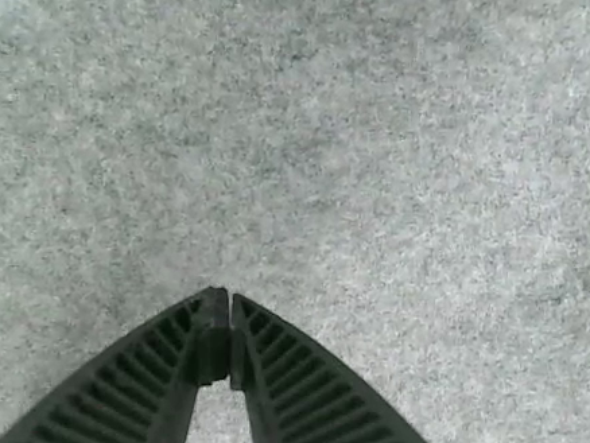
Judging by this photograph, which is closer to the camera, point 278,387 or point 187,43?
point 278,387

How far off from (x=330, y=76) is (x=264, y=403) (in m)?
0.17

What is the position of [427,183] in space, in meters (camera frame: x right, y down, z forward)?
(0.057, -0.016, 0.266)

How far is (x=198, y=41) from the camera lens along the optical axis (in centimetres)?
23.7

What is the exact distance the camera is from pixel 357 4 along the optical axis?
0.798ft

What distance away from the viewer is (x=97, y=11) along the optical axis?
0.23m

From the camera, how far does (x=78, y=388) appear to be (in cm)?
9.6

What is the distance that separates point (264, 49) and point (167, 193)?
7.1 cm

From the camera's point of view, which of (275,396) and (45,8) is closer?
(275,396)

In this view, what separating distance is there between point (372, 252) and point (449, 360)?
6.6 cm

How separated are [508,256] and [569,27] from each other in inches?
3.97

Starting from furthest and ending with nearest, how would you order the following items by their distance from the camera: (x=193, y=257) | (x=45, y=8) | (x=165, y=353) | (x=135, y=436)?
1. (x=193, y=257)
2. (x=45, y=8)
3. (x=165, y=353)
4. (x=135, y=436)

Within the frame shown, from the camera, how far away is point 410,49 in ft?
0.82

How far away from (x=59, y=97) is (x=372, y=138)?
5.02 inches

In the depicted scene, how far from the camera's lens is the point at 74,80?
0.23 m

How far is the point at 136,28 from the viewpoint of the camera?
0.23 meters

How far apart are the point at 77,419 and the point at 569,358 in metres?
0.27

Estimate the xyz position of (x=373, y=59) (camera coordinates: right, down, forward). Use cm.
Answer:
(3.2, -6.6, 24.9)

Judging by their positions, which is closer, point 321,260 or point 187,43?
point 187,43

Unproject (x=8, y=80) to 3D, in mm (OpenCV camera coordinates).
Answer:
(-110, -55, 229)

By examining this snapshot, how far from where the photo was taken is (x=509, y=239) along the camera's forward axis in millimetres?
277

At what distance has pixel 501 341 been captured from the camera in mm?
289

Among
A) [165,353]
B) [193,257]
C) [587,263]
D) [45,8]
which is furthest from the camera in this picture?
[587,263]
